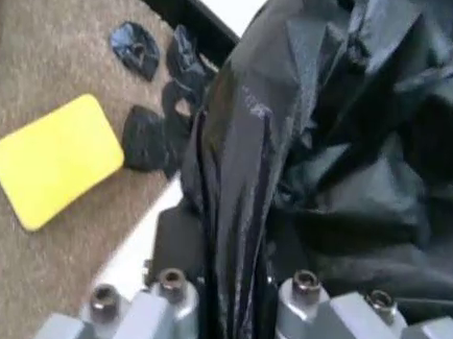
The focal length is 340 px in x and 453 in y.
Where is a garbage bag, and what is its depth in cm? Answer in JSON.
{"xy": [134, 45], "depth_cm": 41.6}
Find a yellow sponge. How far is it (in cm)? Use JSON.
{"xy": [52, 160], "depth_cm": 31.9}
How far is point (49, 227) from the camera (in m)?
0.333
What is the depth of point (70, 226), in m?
0.343
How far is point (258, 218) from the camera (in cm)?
9.9
